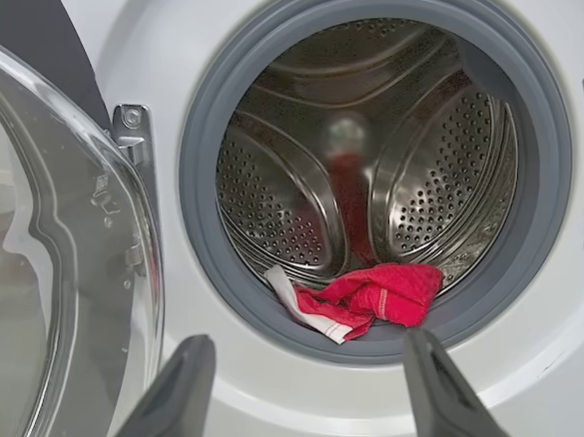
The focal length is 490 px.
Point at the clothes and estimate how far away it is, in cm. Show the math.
Location: (363, 296)
Edges: (285, 305), (431, 301)
Span in pixels = sqrt((431 - 285)^2 + (305 - 301)^2) = 146 px
Actual span: about 14.2 cm
Distance from the camera = focal length * actual span / span in pixels = 490 * 14.2 / 146 = 47.7 cm
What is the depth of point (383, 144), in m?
0.679
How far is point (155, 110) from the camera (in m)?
0.362
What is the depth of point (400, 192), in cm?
70.8
